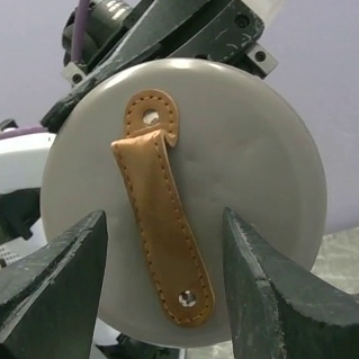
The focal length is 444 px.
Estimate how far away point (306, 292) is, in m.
0.081
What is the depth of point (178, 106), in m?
0.150
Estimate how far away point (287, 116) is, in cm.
15.1
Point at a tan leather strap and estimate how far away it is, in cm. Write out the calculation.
Location: (161, 203)
Endpoints: (137, 94), (182, 325)
Size in the image = √((182 − 137)² + (325 − 94)²) = 235 px
True size ≈ 8.3 cm
Depth = focal length × true size / size in the image = 444 × 8.3 / 235 = 15.7 cm
